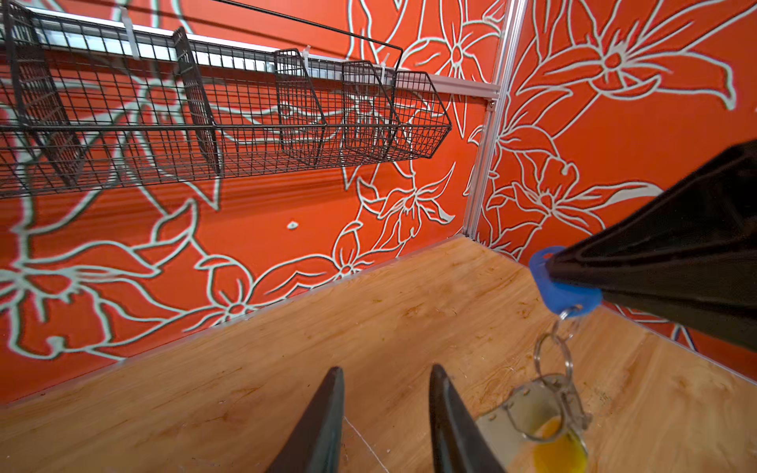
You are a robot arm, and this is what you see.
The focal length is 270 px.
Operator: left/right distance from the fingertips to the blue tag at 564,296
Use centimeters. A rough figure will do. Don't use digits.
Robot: right: eight centimetres
